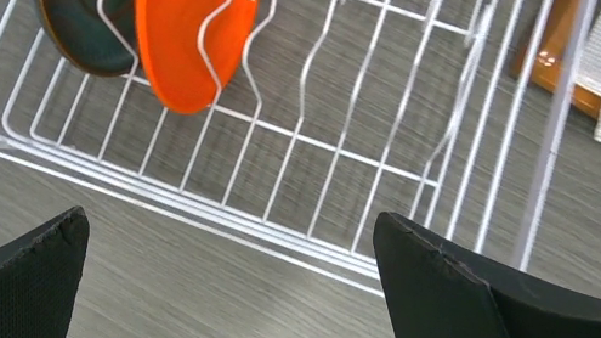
Is the dish rack at (x=391, y=119) located left or right of the gripper in the camera view?
Right
Would the fingertips go beyond being level with the dish rack at (x=391, y=119) if the gripper moved 6.9 cm the way it points?
No
